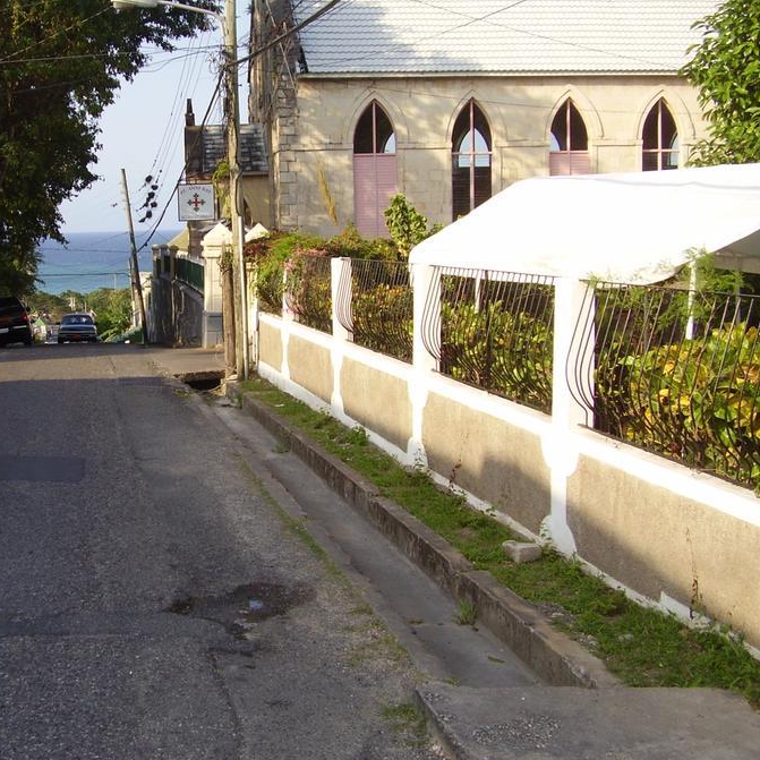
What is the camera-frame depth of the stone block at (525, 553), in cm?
648.8
